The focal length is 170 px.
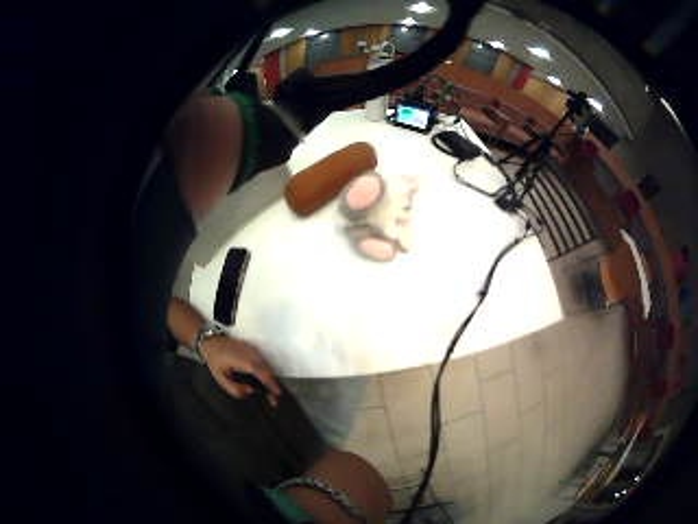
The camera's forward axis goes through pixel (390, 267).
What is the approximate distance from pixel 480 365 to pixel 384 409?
2.645 feet

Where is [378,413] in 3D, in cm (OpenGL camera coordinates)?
(-9.1, -111.1, -98.0)

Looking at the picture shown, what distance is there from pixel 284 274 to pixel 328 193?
0.540 feet

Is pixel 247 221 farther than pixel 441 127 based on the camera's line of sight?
No

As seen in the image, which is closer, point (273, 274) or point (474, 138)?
point (273, 274)

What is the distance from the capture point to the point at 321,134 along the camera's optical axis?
440 mm

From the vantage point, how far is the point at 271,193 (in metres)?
0.295

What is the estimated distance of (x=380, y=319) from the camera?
243 mm

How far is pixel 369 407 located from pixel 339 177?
141.8 cm

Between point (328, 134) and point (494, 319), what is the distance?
2.301 ft

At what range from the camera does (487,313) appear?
10.11 inches

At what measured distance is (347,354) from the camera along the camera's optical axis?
21.9cm

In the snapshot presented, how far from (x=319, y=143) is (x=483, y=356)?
1580mm

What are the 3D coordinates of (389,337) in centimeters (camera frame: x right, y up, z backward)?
(-0.2, -10.3, -23.4)

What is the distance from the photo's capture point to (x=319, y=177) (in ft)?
0.834

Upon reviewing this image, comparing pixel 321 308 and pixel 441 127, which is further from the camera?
pixel 441 127

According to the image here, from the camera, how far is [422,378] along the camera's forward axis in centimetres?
103.8

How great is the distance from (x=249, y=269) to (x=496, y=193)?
0.587m

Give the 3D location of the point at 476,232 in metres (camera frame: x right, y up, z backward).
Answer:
(0.181, 0.074, -0.318)

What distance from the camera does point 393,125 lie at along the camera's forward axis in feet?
1.489

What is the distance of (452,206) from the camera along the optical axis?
34.2cm
